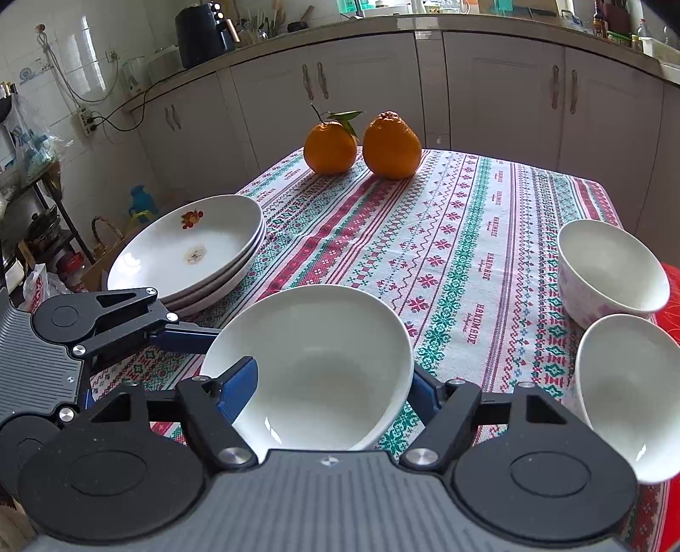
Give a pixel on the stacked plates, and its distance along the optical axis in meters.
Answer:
[187,250], 0.341 meters

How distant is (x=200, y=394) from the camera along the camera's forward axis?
86mm

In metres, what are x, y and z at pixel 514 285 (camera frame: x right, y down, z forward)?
(0.158, -0.006, 0.239)

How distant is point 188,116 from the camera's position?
1256 millimetres

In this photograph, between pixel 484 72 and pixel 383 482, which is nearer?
pixel 383 482

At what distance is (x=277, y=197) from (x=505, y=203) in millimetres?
306

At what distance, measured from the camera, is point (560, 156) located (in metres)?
0.743

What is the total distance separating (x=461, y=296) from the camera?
24.3 cm

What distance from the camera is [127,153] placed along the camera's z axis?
142.9 cm

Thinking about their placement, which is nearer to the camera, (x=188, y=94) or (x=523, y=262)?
(x=523, y=262)

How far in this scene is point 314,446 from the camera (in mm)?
141

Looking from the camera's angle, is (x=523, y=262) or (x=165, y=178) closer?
(x=523, y=262)

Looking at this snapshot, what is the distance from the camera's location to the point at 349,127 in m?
0.414

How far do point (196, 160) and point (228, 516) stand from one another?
5.682 feet

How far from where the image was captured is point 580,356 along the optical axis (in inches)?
4.95

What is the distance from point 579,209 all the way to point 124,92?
2.064 m

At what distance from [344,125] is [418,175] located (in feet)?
0.422

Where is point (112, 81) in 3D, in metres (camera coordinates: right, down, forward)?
(-1.229, -1.191, 1.172)
